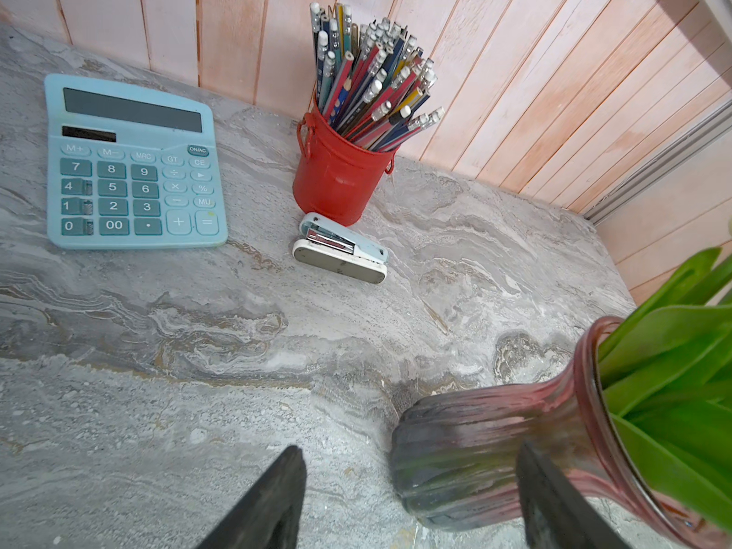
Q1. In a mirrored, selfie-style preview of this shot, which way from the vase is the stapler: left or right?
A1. right

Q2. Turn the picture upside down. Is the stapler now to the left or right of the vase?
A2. right

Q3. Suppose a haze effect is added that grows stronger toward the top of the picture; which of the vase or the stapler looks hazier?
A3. the stapler

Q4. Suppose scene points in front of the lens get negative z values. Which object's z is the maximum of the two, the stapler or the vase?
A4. the vase

